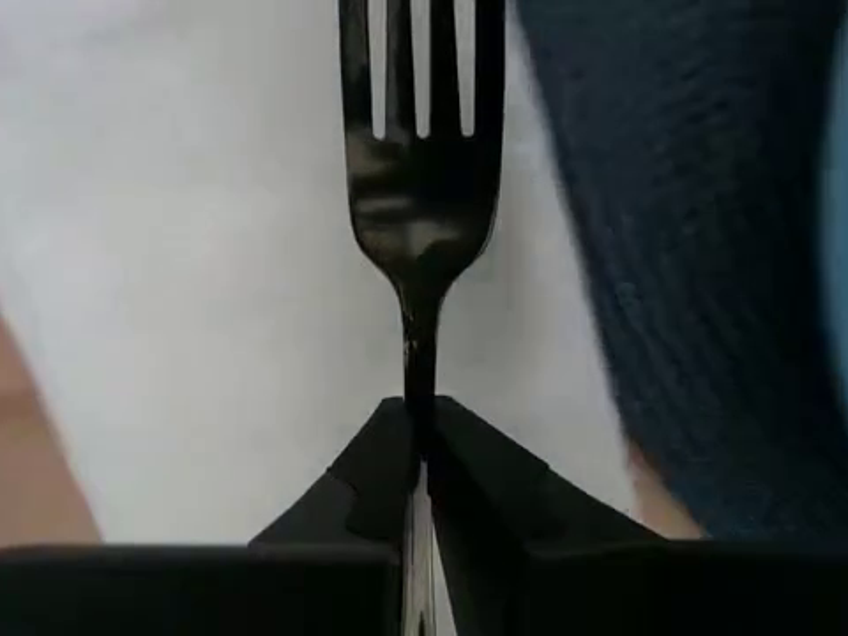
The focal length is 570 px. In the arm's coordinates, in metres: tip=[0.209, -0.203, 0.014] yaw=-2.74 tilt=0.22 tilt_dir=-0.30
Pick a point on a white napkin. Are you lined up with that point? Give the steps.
White napkin: at (126, 121)
Spot straight below the gripper: (426, 387)
Error right in the image ≈ -0.068 m
Error up in the image ≈ 0.059 m
Image right, in the arm's axes = (cos(yaw), sin(yaw)) = (cos(-2.74), sin(-2.74)) = (-0.920, -0.391)
Image up, in the arm's axes = (-sin(yaw), cos(yaw)) = (0.391, -0.920)
Move = error right * image right + error up * image up = -0.068 * (-0.920, -0.391) + 0.059 * (0.391, -0.920) = (0.086, -0.028) m
Goal = tip + move = (0.209, -0.203) + (0.086, -0.028) = (0.295, -0.231) m
Length of the move = sqrt(0.086^2 + (-0.028)^2) = 0.090 m
Lined up (within 0.02 m)? 0.090 >= 0.02, so no
